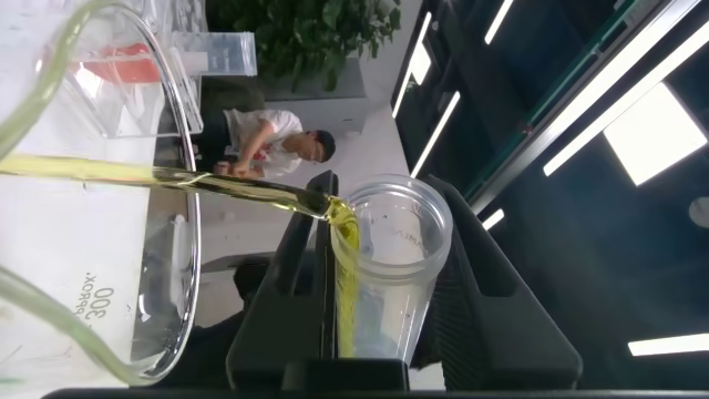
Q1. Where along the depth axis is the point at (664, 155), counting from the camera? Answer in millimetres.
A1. 2696 mm

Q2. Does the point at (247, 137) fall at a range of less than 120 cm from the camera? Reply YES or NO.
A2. NO

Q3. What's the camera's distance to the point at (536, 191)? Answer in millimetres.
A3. 4128 mm

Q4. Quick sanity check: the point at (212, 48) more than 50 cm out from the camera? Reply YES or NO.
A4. NO

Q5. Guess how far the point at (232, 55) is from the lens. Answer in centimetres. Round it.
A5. 26 cm

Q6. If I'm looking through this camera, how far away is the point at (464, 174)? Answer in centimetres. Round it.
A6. 482 cm

